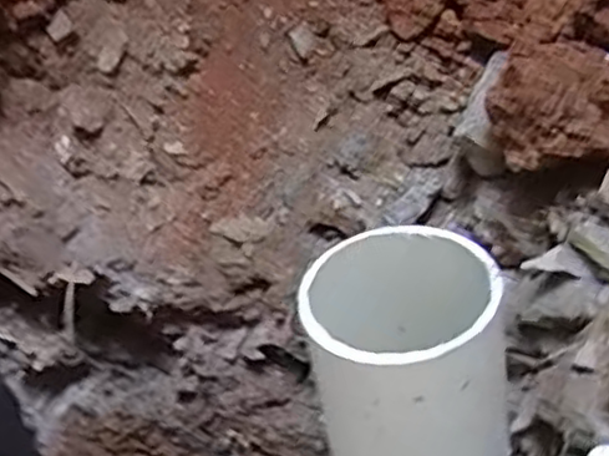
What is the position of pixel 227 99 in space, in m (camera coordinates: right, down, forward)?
(-0.065, -0.110, 0.695)

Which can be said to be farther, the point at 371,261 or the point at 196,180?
the point at 196,180

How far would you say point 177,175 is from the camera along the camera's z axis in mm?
685

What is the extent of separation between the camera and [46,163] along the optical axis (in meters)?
0.672

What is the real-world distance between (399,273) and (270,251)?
0.910ft

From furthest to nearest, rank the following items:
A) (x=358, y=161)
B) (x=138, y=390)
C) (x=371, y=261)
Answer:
(x=138, y=390) → (x=358, y=161) → (x=371, y=261)

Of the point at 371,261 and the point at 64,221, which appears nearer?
the point at 371,261

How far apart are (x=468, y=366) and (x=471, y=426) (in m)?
0.036

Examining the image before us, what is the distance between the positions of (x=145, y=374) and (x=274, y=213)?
0.188 m

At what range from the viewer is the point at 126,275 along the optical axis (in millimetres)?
661

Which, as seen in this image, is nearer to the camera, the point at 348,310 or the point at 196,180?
the point at 348,310

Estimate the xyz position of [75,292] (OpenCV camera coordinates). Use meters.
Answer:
(-0.173, 0.048, 0.652)

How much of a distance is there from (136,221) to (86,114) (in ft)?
0.312

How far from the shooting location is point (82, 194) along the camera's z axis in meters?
0.669

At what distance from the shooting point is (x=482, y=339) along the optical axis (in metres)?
0.327

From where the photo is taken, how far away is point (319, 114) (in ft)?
2.196

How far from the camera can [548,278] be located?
546mm

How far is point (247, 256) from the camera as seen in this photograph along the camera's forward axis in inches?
26.03

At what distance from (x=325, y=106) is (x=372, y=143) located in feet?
0.192

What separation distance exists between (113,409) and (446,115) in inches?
14.78

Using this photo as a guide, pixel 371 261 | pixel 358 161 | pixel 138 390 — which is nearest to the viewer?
pixel 371 261

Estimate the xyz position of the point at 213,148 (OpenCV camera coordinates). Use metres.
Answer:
(-0.074, -0.066, 0.683)

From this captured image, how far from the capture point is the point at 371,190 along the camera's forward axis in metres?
0.630
